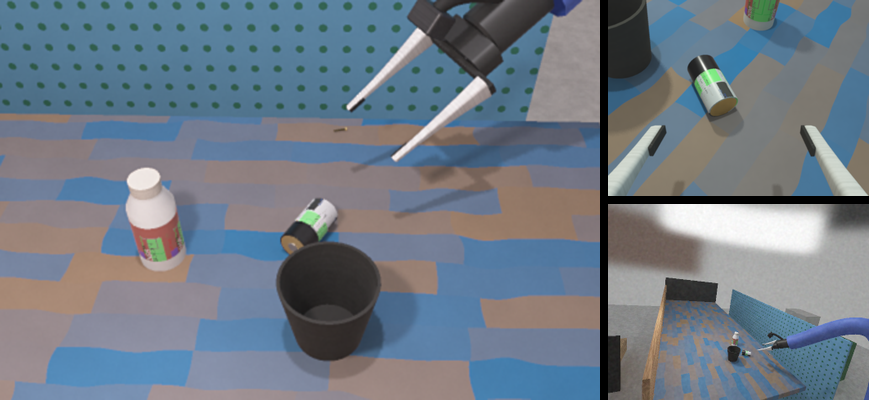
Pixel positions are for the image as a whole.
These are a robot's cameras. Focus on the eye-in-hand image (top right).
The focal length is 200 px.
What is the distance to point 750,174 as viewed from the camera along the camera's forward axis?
19.1 cm

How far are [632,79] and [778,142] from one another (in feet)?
0.585

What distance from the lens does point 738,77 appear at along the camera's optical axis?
0.252m

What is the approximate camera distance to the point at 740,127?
8.50 inches

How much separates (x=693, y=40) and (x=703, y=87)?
10.4cm

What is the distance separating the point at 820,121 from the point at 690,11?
24.2 centimetres

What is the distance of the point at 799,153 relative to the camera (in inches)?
8.14

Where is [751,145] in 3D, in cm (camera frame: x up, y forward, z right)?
(-4.8, 20.6, 1.4)

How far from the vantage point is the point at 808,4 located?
1.166ft

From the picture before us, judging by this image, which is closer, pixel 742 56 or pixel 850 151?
pixel 850 151

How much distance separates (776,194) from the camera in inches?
7.22

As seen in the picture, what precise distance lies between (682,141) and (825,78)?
0.192 m

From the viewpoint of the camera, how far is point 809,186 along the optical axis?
0.190 metres

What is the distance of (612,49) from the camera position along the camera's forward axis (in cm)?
18.9

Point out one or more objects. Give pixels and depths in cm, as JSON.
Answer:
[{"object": "battery", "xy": [711, 85], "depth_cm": 20.2}, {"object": "cup", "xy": [628, 38], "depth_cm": 19.0}]

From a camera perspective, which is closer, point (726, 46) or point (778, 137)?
point (778, 137)

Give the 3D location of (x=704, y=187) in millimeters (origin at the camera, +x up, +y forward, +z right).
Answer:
(-79, 181, -30)

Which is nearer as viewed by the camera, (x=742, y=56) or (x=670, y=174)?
(x=670, y=174)
